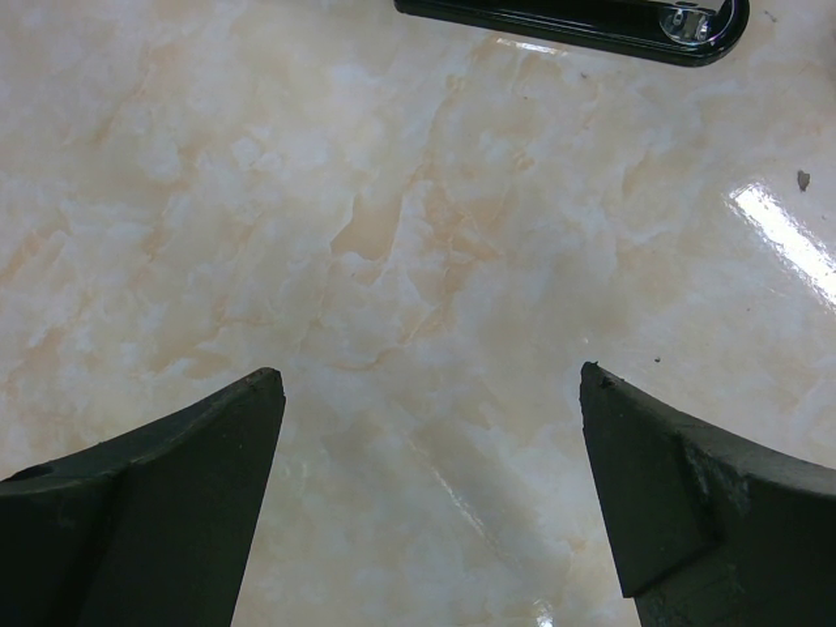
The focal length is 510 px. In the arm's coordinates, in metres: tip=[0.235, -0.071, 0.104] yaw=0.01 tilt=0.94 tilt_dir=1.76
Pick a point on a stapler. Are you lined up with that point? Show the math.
Stapler: pixel (692, 33)
Where the gripper would land if lowered straight down: (476, 364)
Offset right in the picture ~ 0.093 m
Offset up in the picture ~ 0.139 m
Picture right, in the arm's axes = (cos(yaw), sin(yaw)) = (cos(0.01), sin(0.01)) = (1.000, 0.010)
Picture up, in the arm's axes = (-sin(yaw), cos(yaw)) = (-0.010, 1.000)
Move = offset right * picture right + offset up * picture up = 0.093 * (1.000, 0.010) + 0.139 * (-0.010, 1.000) = (0.092, 0.140) m
Goal = tip + move = (0.235, -0.071) + (0.092, 0.140) = (0.327, 0.069) m
Length of the move = sqrt(0.092**2 + 0.140**2) = 0.168 m
Lined up (within 0.02 m)? 0.168 >= 0.02, so no
